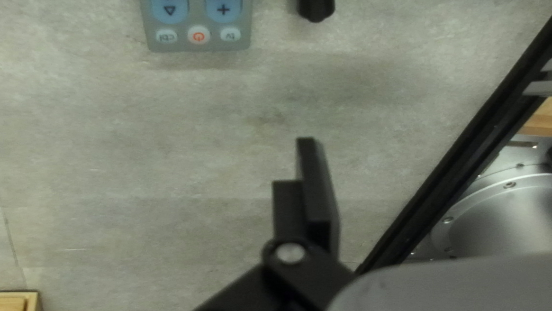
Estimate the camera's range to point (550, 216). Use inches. Roughly 15.0 in from the viewpoint.
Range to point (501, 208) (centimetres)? Approximately 38.6 cm.
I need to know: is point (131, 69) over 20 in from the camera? nope
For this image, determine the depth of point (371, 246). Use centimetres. 45.5 cm or so.
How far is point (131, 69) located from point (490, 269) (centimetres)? Close to 22.3 cm.
